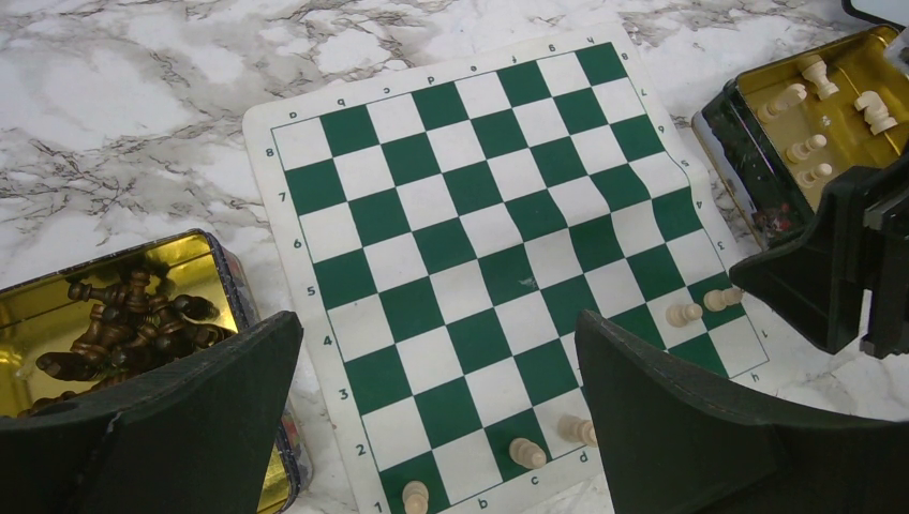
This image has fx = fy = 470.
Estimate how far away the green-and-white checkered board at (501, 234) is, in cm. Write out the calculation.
Actual size ≈ 33.0 cm
Edge pixels: (451, 64), (576, 481)
Size in the image = sqrt((576 - 451)^2 + (481 - 64)^2) = 435 px
Depth = focal length * actual size / size in the image = 470 * 33.0 / 435 = 35.7 cm
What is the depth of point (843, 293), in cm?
22.7
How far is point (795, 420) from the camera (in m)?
0.062
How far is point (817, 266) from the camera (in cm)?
24.3
